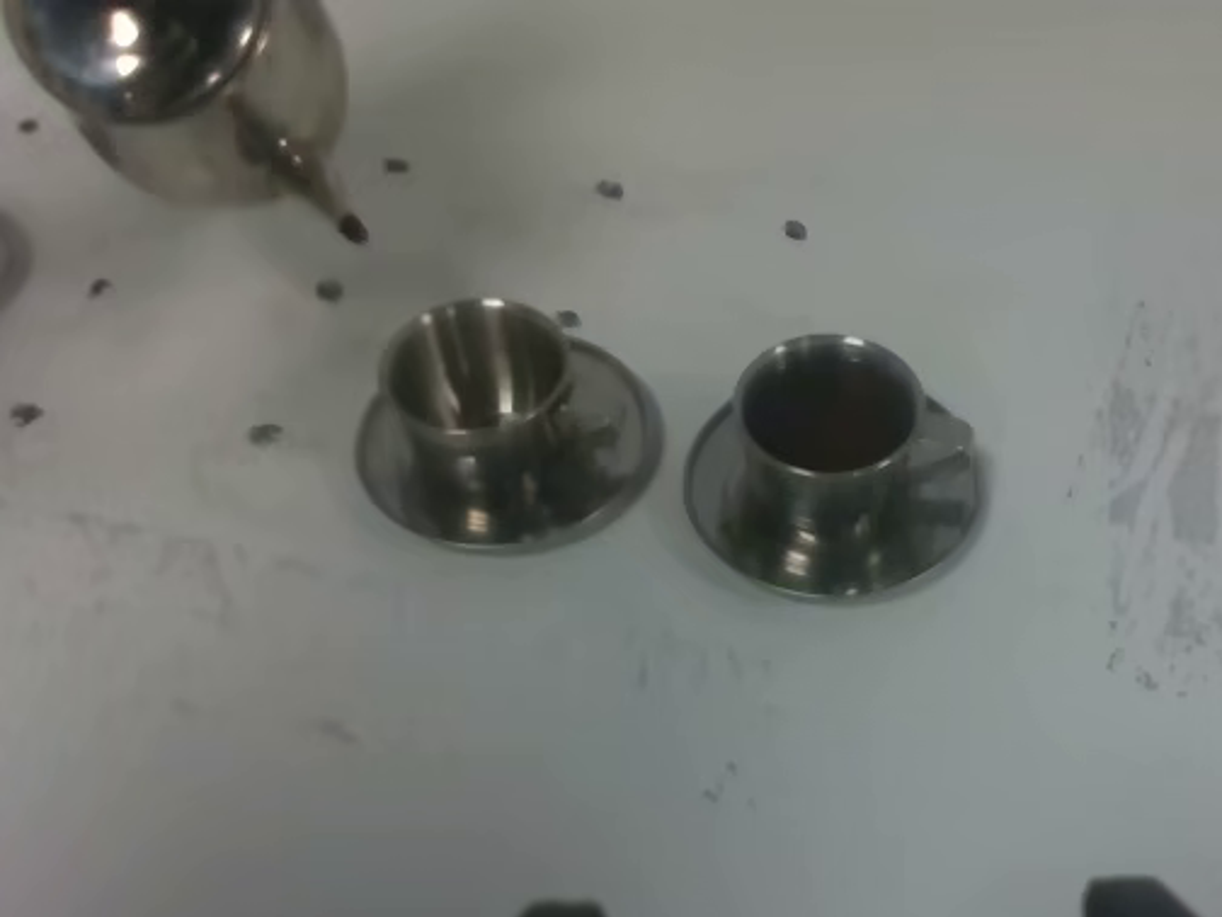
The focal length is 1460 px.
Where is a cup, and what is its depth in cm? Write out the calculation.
Location: (837, 425)
Edge pixels: (759, 511), (905, 365)
Size in pixels = sqrt((905 - 759)**2 + (511 - 365)**2) = 206 px
Physical size ~ 6.3 cm
Distance = focal length * physical size / size in pixels = 1460 * 6.3 / 206 = 44.7 cm
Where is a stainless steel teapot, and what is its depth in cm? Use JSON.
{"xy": [207, 86], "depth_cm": 36.8}
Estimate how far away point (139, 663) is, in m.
0.425
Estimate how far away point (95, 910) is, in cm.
37.7
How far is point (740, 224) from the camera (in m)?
0.549
